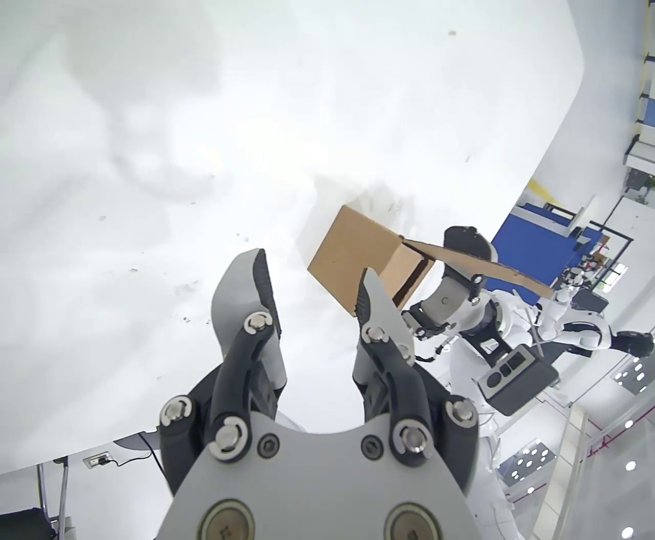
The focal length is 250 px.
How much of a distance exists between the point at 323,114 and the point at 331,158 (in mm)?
35

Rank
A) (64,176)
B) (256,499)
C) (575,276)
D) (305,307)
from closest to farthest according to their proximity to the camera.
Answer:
(256,499)
(64,176)
(305,307)
(575,276)

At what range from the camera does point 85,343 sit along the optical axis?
7.02 inches

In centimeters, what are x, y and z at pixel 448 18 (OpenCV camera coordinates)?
(11.0, -22.1, 19.0)

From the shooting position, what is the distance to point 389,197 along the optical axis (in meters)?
0.279

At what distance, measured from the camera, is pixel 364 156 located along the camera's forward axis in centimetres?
22.8

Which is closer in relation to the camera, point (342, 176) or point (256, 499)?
point (256, 499)

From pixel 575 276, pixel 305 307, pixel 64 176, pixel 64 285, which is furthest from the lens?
pixel 575 276

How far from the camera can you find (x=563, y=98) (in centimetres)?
37.8

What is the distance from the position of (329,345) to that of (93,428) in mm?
300

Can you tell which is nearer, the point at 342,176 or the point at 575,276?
the point at 342,176

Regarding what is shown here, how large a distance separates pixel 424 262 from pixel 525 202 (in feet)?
9.822

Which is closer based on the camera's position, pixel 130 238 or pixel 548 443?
pixel 130 238

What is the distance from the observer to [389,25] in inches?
6.71

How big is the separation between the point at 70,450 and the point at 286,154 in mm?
357

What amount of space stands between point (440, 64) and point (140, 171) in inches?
10.47

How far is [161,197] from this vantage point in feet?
0.513

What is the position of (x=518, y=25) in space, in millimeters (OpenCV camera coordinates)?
(220, -276, 234)

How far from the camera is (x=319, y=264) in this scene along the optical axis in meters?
0.260

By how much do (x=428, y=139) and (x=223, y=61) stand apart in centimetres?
21.7

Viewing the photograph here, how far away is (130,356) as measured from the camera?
8.14 inches

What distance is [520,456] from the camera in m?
5.990

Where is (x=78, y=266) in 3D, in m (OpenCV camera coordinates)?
(-0.155, -0.007, 0.150)
